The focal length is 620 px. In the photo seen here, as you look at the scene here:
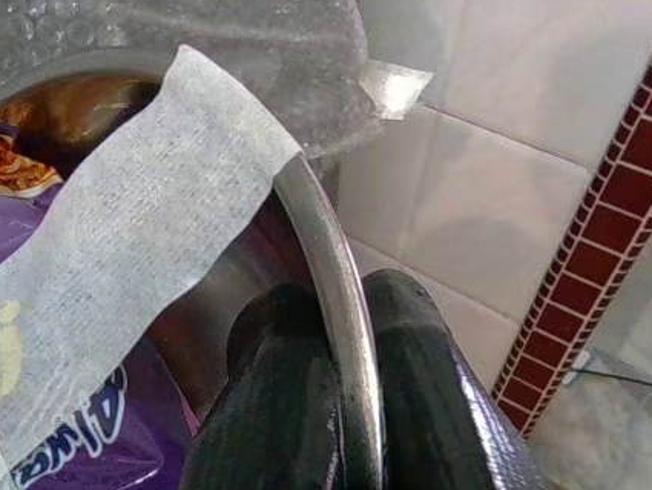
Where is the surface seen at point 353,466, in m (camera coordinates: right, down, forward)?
(0.003, 0.023, 0.064)

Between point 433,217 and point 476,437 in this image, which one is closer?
point 476,437

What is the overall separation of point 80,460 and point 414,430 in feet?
0.19

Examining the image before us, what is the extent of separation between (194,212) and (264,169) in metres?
0.01

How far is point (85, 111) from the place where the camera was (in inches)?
5.07

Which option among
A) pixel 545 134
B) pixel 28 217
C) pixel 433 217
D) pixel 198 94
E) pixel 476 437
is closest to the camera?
pixel 476 437

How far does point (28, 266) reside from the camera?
0.10 metres

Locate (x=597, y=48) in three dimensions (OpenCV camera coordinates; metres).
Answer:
(0.241, -0.174, 0.579)

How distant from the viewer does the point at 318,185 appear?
0.277 feet

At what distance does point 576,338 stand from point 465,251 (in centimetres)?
16.5

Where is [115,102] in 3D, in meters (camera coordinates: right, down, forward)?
(-0.042, -0.028, 0.123)

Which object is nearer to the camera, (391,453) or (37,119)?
(391,453)

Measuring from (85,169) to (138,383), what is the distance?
0.04m

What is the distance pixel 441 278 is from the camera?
2.715 feet

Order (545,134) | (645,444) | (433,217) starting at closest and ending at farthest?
1. (545,134)
2. (433,217)
3. (645,444)

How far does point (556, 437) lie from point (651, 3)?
0.66 m

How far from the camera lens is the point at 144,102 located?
11.9 centimetres

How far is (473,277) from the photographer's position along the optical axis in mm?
797

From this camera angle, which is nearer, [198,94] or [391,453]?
[391,453]

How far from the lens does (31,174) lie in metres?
0.13

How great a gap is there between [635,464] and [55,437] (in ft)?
3.41

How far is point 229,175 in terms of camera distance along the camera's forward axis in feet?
0.28

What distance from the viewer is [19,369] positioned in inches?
3.85
